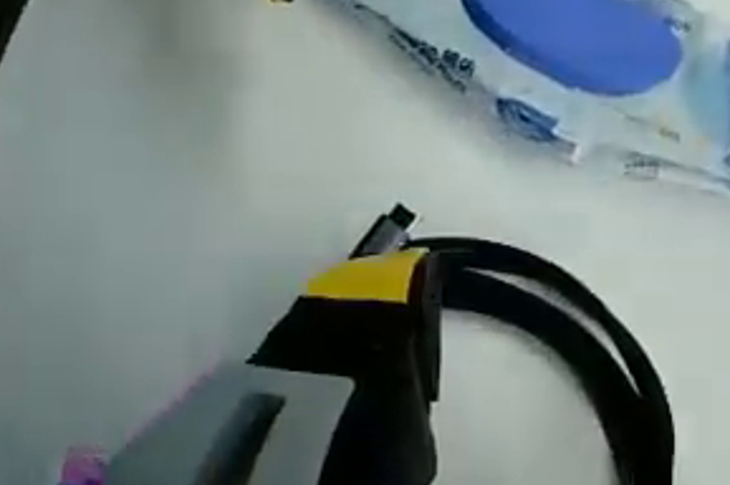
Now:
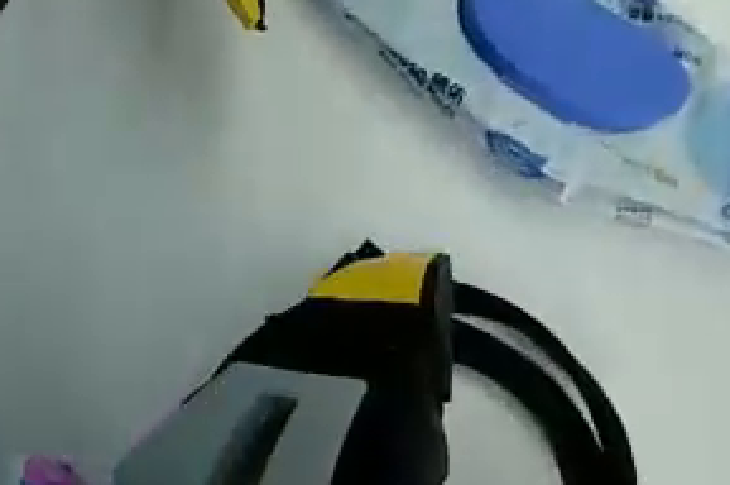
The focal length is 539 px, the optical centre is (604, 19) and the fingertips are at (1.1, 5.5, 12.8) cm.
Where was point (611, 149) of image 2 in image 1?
[615, 109]
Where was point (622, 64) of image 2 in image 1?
[617, 34]
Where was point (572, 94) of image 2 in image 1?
[573, 62]
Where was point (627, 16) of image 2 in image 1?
out of view
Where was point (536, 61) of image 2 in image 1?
[538, 35]
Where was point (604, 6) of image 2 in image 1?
out of view
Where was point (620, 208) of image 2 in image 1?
[628, 164]
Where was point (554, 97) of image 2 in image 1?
[557, 65]
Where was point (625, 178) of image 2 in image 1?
[631, 134]
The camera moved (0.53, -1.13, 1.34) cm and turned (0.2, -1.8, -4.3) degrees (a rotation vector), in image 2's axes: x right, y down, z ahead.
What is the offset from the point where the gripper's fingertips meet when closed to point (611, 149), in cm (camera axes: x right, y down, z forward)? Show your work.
Same point in image 1: (615, 109)
Lens distortion: small
With the camera's turn undone = (615, 109) rotated by (-0.2, 1.8, 4.3) degrees = (625, 112)
Disparity in y = 112 - 149 = -37 px
Pixels from centre = 112 - 19 = 93 px
Depth = (focal length × move down - pixels from centre × move ahead) / disparity = (539 × (-1.13) - 93 × 1.34) / (-37) = (-609.07 - 124.62) / (-37) = -733.69 / (-37) = 19.8 cm
Right of the camera = (x - centre x) × depth / focal length = (611 - 604) × 19.8 / 539 = 0.3 cm
Down from the camera = (y - centre y) × depth / focal length = (149 - 19) × 19.8 / 539 = 4.8 cm
From the fingertips = (right, down, depth) - fingertips = (0.3, 4.8, 19.8) - (1.1, 5.5, 12.8) = (-0.8, -0.7, 7.0) cm
Is that point where the fingertips would close? no
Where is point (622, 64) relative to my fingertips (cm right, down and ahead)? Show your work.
Same point in image 1: (617, 34)
Lens distortion: small
With the camera's turn undone = (617, 34) rotated by (-0.2, 1.8, 4.3) degrees = (633, 37)
Disparity in y = 37 - 64 = -27 px
Pixels from centre = 37 - 19 = 18 px
Depth = (focal length × move down - pixels from centre × move ahead) / disparity = (539 × (-1.13) - 18 × 1.34) / (-27) = (-609.07 - 24.12) / (-27) = -633.19 / (-27) = 23.5 cm
Right of the camera = (x - centre x) × depth / focal length = (622 - 604) × 23.5 / 539 = 0.8 cm
Down from the camera = (y - centre y) × depth / focal length = (64 - 19) × 23.5 / 539 = 2.0 cm
From the fingertips = (right, down, depth) - fingertips = (0.8, 2.0, 23.5) - (1.1, 5.5, 12.8) = (-0.3, -3.5, 10.7) cm
Is that point where the fingertips would close? no
